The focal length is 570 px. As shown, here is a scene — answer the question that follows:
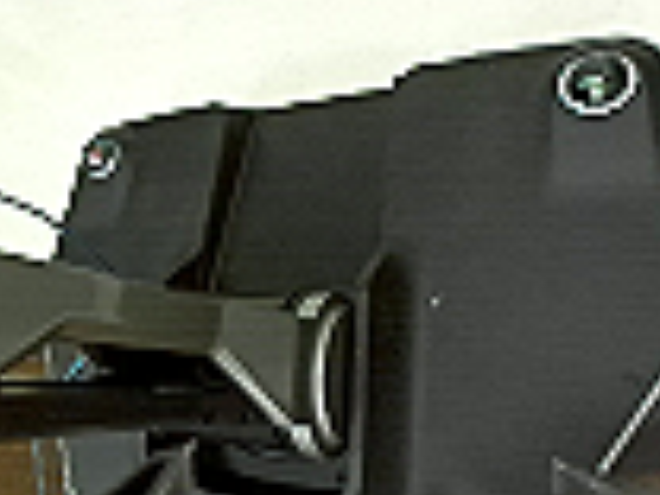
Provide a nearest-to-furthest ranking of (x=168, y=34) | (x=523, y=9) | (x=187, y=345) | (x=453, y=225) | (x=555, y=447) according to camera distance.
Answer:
(x=187, y=345) → (x=555, y=447) → (x=453, y=225) → (x=523, y=9) → (x=168, y=34)

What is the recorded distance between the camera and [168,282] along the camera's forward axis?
0.57 meters

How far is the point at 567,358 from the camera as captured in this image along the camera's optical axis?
421 mm

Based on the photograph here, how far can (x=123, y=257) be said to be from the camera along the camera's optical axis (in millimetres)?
623

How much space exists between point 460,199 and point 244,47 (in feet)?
2.07

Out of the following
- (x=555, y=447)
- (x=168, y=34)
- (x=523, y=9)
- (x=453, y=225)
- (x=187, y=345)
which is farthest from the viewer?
(x=168, y=34)

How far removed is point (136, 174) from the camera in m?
0.66

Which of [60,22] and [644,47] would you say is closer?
[644,47]

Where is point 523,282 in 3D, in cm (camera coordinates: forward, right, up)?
(44.7, 14.5, -2.6)

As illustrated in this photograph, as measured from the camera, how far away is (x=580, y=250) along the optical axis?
44.1 centimetres

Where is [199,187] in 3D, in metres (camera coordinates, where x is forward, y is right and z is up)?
(0.611, -0.141, 0.066)

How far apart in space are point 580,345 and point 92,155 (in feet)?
1.84

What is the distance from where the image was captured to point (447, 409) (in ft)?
1.43

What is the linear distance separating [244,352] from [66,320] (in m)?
0.16

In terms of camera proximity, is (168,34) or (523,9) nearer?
(523,9)

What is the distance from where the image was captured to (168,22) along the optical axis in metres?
1.04

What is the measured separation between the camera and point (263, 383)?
38.2cm

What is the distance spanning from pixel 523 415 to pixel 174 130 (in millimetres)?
473

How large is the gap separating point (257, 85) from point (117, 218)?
0.40 metres

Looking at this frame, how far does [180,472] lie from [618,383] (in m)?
0.36

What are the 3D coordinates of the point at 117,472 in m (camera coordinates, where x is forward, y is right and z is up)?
(0.549, -0.207, -0.219)

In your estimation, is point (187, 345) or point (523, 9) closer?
point (187, 345)

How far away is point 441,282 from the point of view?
463 millimetres
